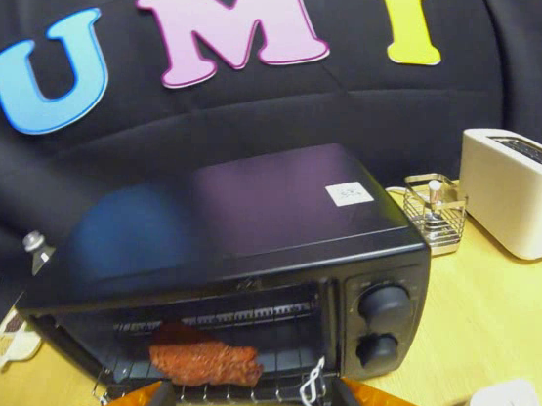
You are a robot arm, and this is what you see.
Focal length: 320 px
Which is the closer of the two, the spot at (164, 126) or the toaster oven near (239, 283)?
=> The toaster oven near (239, 283)
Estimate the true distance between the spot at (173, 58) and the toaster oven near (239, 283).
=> 62.6 centimeters
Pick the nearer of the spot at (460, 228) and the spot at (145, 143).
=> The spot at (460, 228)
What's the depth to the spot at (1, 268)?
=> 69.9 centimeters
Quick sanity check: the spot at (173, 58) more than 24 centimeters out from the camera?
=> Yes
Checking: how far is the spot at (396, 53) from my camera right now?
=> 64.8 centimeters
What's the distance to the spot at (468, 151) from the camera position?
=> 47.0 centimeters
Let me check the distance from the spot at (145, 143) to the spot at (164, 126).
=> 6.6 centimeters
